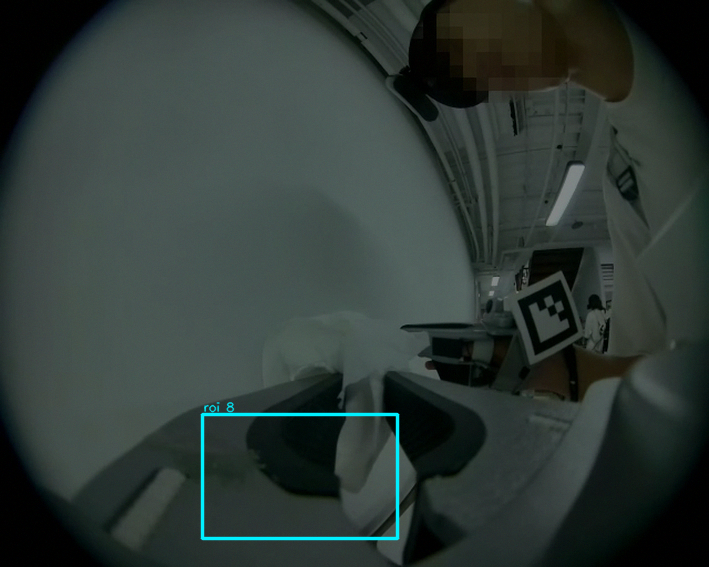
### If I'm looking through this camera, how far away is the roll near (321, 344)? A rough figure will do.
~98 millimetres.

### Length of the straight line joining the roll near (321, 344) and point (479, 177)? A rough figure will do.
~1942 millimetres.

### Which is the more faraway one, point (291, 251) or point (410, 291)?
Point (410, 291).

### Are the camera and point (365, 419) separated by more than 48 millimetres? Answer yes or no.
Yes.

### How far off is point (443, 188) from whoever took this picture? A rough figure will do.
~1202 millimetres.

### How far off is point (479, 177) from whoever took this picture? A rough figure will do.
~1207 millimetres.

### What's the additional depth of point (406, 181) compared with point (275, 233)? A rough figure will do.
~364 millimetres.

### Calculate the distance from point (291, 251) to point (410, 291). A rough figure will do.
~433 millimetres.

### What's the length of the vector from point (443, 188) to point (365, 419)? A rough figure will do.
~1613 millimetres.

